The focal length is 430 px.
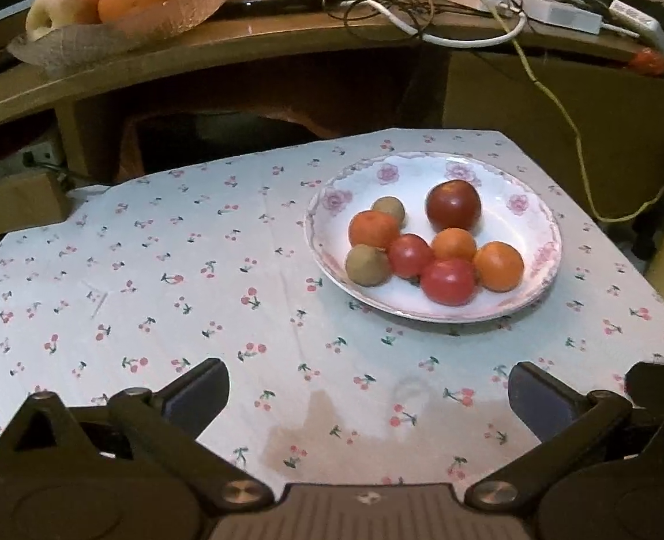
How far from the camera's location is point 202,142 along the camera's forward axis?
1.623 feet

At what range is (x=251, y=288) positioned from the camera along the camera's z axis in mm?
302

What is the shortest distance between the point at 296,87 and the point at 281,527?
1.590ft

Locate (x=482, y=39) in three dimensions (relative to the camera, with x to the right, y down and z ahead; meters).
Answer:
(0.156, -0.247, 0.390)

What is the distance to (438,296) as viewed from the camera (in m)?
0.262

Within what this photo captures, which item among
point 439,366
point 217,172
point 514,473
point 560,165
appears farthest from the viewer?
point 560,165

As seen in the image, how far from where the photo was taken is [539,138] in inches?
18.57

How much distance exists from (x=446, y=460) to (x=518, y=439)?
4.3cm

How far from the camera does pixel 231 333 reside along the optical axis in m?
0.276

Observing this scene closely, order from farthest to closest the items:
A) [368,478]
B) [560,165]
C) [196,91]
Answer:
[560,165]
[196,91]
[368,478]

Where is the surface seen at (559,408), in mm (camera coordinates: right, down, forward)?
(61, 38, 100)

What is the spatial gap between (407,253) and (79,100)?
358mm

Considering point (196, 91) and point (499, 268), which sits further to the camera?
point (196, 91)

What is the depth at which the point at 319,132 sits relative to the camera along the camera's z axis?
46.2 centimetres

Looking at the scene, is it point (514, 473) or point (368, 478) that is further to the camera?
point (368, 478)

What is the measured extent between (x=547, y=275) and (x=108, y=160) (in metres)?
0.447

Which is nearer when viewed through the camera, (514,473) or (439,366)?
(514,473)

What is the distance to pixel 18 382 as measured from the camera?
0.240 m

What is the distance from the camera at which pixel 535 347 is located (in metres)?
0.251

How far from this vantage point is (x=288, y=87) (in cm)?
46.5

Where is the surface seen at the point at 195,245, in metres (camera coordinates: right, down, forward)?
(-0.111, -0.020, 0.338)

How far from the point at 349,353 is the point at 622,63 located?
52.6 centimetres

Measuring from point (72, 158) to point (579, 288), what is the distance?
19.36 inches
